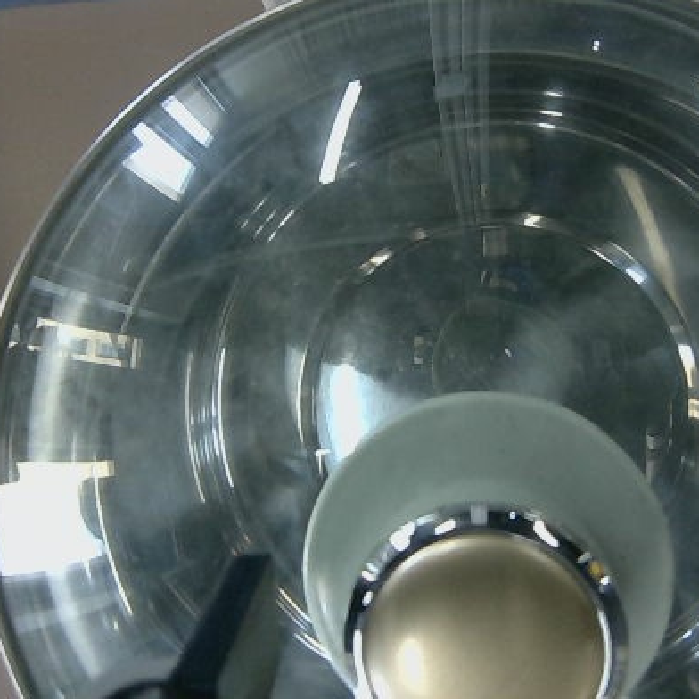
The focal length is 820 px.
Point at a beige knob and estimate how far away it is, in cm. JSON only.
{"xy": [482, 617], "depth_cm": 12.9}
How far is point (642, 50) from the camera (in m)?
0.19
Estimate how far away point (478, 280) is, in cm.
27.2
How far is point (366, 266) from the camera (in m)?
0.27
